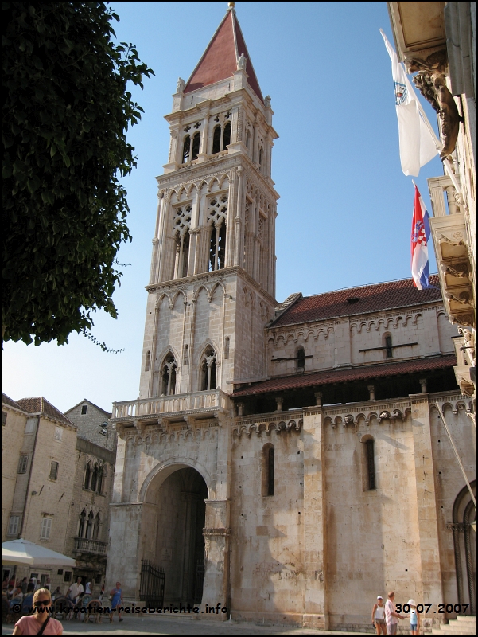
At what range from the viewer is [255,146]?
120ft

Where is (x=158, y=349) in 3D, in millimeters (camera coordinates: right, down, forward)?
(-4236, 1615, 31609)

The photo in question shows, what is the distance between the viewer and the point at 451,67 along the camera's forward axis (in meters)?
8.76

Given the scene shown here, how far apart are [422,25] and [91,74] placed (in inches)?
223

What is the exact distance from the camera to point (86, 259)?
39.0 feet

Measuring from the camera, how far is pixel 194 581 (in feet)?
94.9

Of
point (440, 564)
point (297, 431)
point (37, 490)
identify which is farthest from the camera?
point (37, 490)

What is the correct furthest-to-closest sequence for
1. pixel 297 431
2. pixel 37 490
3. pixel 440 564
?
1. pixel 37 490
2. pixel 297 431
3. pixel 440 564

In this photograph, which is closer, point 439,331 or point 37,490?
point 439,331

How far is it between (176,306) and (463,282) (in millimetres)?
19594

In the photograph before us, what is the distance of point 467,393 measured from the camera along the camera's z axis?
19344mm

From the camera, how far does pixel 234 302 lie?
30266 millimetres

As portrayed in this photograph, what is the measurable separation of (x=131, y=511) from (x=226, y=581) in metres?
5.55

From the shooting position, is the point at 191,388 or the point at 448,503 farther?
the point at 191,388

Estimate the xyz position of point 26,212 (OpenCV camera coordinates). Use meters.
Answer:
(-3.58, -1.79, 10.12)

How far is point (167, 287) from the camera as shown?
32688mm

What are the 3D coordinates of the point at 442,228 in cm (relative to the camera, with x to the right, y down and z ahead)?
(460, -202, 1355)

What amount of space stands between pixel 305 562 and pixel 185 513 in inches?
332

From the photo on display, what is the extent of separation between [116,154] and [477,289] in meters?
7.99

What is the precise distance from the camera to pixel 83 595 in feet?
76.6

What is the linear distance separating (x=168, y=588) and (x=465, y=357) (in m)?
18.2

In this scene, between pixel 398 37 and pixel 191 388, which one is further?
pixel 191 388

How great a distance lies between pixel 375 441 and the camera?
2422 cm
